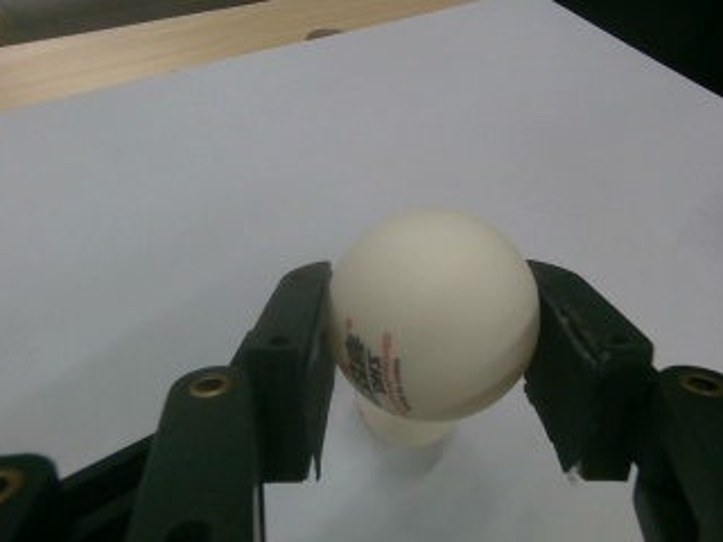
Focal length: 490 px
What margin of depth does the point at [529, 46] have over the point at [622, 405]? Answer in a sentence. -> Behind the point at [622, 405], at a greater camera distance, sits the point at [529, 46], by 362 mm.
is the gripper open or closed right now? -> closed around something
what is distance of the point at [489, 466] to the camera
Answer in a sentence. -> Looking through the camera, the point at [489, 466] is about 190 mm away.
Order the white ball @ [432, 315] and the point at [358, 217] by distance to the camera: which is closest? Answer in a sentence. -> Measured from the camera, the closer of the white ball @ [432, 315] and the point at [358, 217] is the white ball @ [432, 315].
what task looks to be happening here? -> the gripper seems to be picking up or placing a ball.
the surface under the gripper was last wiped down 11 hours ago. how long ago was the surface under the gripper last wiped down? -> it was last wiped down 11 hours ago.
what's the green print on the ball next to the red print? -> it's black, not green
